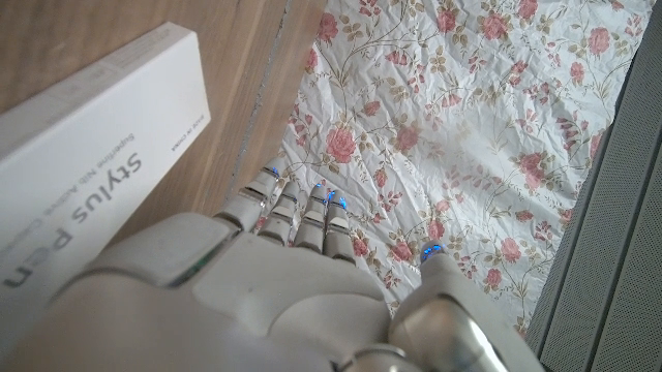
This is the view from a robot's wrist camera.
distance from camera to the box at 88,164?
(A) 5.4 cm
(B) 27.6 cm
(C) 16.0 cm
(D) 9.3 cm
(D) 9.3 cm
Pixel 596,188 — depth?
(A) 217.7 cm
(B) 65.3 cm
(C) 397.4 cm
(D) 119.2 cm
(D) 119.2 cm
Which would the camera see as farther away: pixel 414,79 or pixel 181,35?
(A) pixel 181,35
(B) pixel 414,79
(B) pixel 414,79
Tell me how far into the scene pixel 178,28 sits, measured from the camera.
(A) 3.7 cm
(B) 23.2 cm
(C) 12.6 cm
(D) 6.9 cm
(C) 12.6 cm
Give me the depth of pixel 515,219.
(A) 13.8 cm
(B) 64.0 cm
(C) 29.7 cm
(B) 64.0 cm
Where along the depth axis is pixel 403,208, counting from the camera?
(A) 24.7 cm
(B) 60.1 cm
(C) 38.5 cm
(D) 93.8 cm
(B) 60.1 cm
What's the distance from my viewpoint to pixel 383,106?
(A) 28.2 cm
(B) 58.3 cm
(B) 58.3 cm
